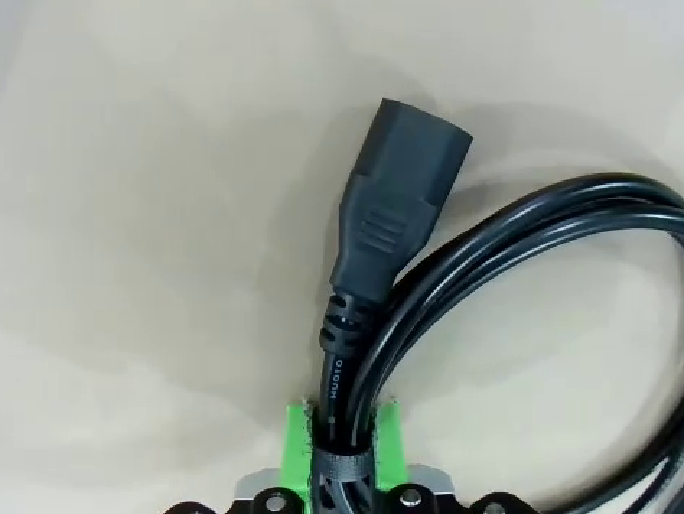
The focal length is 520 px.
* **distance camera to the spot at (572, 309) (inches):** 5.9
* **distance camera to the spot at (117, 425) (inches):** 5.9
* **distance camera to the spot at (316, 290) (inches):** 5.5
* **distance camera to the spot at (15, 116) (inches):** 4.5
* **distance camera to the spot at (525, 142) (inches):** 5.1
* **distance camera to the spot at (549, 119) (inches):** 5.0
